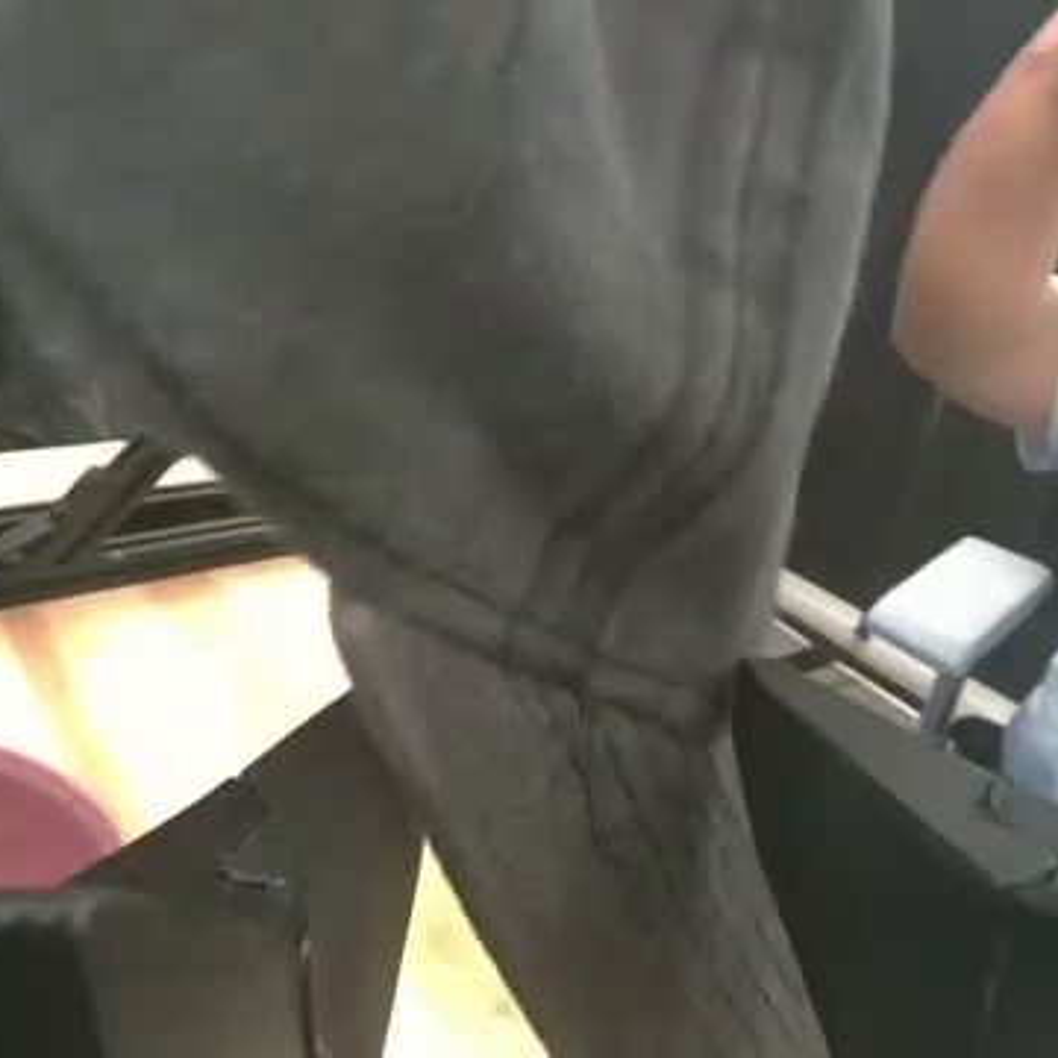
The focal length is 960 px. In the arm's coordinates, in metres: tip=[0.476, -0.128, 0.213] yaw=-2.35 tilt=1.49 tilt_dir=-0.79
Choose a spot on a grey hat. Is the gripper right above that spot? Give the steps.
Grey hat: at (568, 794)
Spot straight below the gripper: (590, 703)
Error right in the image ≈ -0.003 m
Error up in the image ≈ -0.011 m
Image right, in the arm's axes = (cos(yaw), sin(yaw)) = (cos(-2.35), sin(-2.35)) = (-0.703, -0.711)
Image up, in the arm's axes = (-sin(yaw), cos(yaw)) = (0.711, -0.703)
Move = error right · image right + error up · image up = -0.003 · (-0.703, -0.711) + (-0.011) · (0.711, -0.703) = (-0.006, 0.010) m
Target = tip + move = (0.476, -0.128) + (-0.006, 0.010) = (0.470, -0.118) m
Length of the move = √((-0.006)² + 0.010²) = 0.012 m
Lined up (within 0.02 m)? 0.012 < 0.02, so yes
